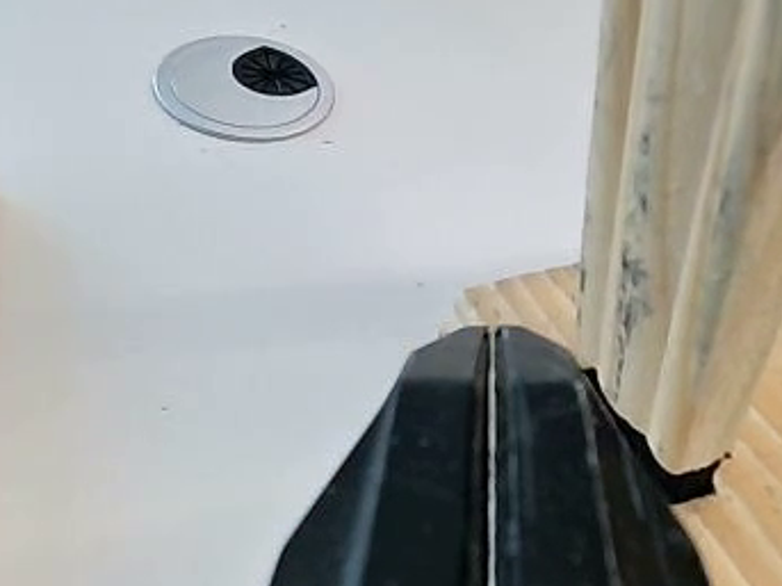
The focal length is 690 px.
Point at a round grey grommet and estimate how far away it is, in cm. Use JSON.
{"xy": [238, 90], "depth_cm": 24.4}
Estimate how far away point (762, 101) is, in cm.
8.4
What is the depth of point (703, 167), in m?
0.095
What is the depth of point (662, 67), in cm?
9.1
